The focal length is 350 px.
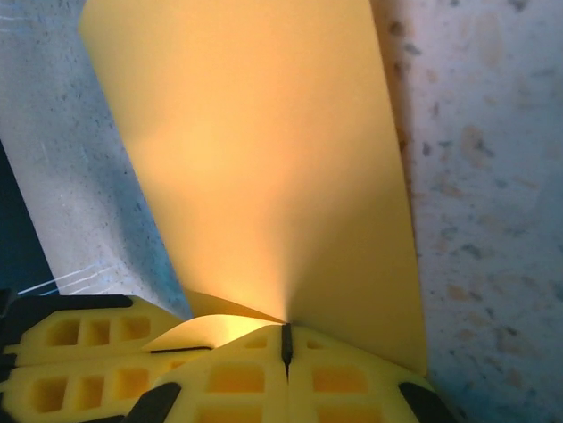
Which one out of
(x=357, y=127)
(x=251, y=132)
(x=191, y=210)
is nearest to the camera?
(x=357, y=127)

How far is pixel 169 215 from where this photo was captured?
12.9 cm

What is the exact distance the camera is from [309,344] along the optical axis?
7.8 cm

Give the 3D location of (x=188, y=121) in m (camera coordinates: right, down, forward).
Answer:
(-0.026, -0.025, 0.097)

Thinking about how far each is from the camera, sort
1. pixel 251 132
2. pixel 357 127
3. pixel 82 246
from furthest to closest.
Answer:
pixel 82 246, pixel 251 132, pixel 357 127

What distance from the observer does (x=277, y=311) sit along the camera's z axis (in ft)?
0.31

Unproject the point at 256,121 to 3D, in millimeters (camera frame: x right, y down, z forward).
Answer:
(-5, -19, 75)

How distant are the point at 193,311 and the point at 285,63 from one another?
112 mm

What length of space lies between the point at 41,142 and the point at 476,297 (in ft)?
1.09

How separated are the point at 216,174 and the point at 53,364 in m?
0.08

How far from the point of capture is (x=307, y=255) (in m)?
0.08

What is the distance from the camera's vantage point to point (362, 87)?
0.06m

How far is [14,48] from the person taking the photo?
9.76 inches

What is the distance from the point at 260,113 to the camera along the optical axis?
7.4cm

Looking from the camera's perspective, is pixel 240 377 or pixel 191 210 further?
pixel 191 210

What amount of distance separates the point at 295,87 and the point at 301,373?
5.3 cm

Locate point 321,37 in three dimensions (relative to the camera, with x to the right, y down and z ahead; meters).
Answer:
(0.007, -0.028, 0.057)

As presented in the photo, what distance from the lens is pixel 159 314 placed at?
0.14 meters

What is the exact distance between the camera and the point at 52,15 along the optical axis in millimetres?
164

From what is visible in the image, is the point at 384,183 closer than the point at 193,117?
Yes

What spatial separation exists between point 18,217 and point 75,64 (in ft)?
1.89

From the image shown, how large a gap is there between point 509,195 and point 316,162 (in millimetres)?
33

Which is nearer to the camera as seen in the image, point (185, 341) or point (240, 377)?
point (240, 377)
